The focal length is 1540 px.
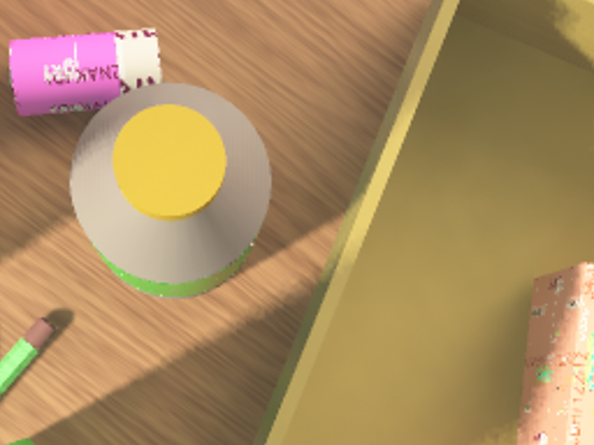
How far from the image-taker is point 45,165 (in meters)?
0.554

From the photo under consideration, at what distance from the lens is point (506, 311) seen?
0.557 meters

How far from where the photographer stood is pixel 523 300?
55.8 centimetres

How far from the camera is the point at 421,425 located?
550 millimetres

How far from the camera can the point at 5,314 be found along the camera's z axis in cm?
54.8

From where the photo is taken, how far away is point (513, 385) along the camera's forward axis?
1.817 ft

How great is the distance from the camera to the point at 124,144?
41.6cm
